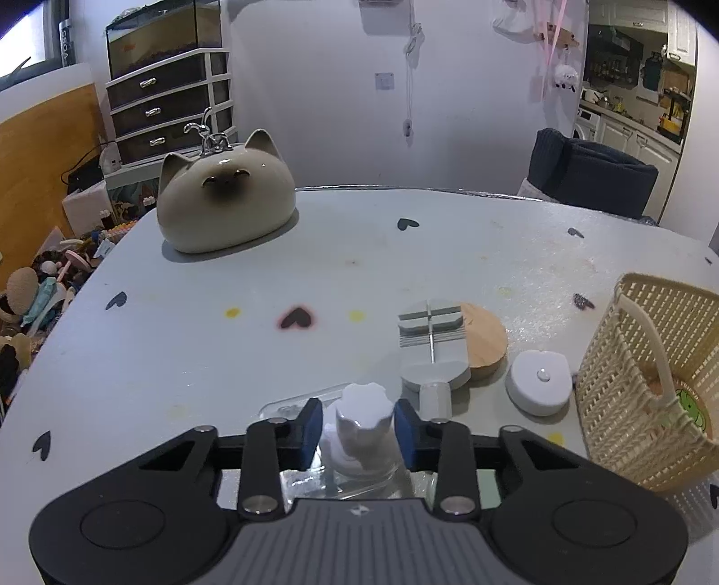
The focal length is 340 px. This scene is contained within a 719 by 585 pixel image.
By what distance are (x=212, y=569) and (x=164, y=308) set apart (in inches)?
12.08

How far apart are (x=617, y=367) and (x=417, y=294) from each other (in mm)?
184

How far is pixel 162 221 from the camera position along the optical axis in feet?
1.061

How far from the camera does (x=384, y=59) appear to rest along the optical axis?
2.429ft

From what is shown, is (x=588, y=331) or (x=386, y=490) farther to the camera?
(x=588, y=331)

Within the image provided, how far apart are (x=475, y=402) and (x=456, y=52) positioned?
1.008m

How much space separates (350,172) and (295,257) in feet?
2.605

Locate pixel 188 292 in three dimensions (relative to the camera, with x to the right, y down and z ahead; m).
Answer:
(-0.172, -0.037, 0.307)

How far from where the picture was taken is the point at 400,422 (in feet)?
0.397

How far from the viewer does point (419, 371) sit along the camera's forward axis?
0.213 m

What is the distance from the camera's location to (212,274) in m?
0.325

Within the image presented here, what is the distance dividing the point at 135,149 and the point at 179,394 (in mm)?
890

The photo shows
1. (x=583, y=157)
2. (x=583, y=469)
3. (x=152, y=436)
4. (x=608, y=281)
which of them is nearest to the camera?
(x=583, y=469)

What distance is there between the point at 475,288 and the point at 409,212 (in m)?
0.161

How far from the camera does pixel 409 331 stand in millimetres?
233

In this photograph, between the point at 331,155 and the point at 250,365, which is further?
the point at 331,155

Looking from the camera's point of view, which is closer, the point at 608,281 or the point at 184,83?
the point at 608,281

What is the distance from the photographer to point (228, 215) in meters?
0.327

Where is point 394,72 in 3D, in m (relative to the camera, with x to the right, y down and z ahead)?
(0.105, -0.751, 0.769)

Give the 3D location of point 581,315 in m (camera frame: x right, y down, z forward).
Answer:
(0.222, -0.014, 0.281)

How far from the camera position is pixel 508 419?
0.210 m

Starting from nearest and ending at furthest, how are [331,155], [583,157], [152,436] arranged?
[152,436] → [583,157] → [331,155]

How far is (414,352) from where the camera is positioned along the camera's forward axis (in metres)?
0.224
